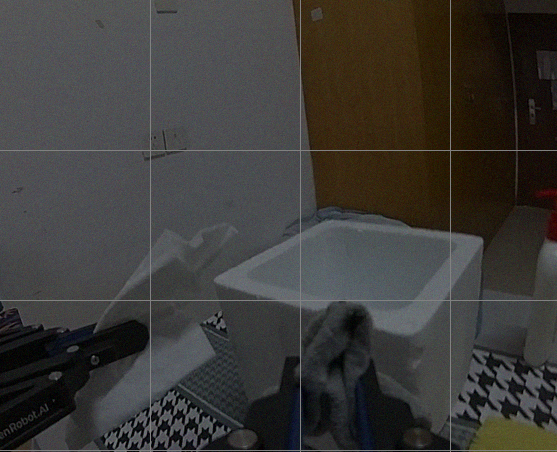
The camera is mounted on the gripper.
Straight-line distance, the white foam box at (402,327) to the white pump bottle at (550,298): 0.229 meters.
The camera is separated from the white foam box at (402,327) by 0.191 meters.
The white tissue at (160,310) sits 0.199 meters from the camera.
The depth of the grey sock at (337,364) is 0.105 meters.
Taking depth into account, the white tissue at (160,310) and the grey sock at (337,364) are 0.127 meters apart.
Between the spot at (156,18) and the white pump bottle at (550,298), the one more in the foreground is the white pump bottle at (550,298).
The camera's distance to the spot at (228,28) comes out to 1.315 meters.
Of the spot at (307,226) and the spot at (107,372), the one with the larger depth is the spot at (307,226).
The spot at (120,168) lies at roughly 1.099 meters from the camera.
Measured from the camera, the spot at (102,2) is 0.942 meters away.
